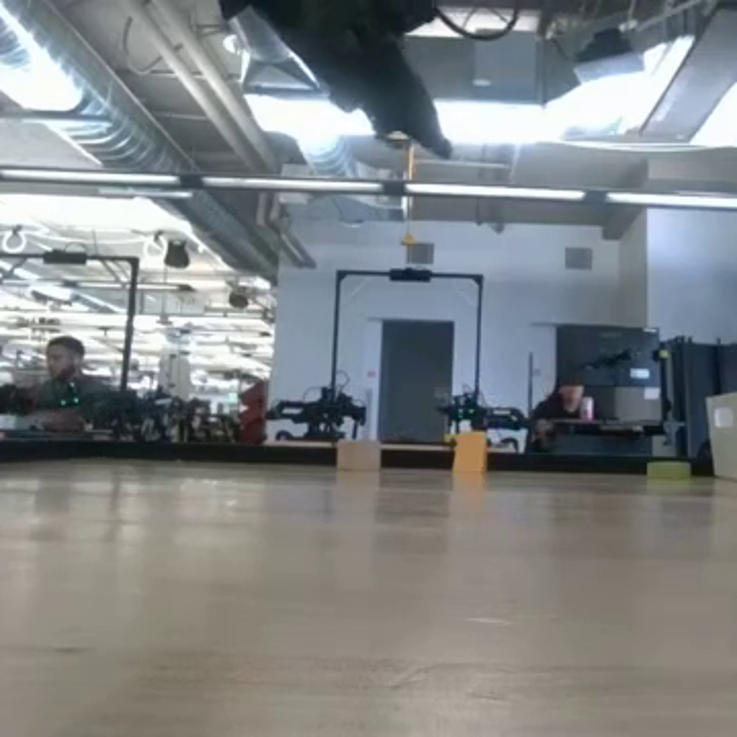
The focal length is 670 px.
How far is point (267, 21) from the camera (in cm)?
52.7
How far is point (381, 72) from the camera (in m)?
0.495
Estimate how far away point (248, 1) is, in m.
0.524
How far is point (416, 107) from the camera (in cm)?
49.7
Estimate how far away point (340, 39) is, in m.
0.439
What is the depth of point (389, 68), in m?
0.489
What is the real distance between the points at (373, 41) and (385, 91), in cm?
3.5
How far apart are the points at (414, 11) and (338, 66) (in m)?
0.077
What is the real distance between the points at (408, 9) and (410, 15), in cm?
1.0
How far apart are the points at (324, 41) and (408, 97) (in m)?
0.077
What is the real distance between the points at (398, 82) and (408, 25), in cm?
8.0
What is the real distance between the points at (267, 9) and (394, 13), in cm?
9.9
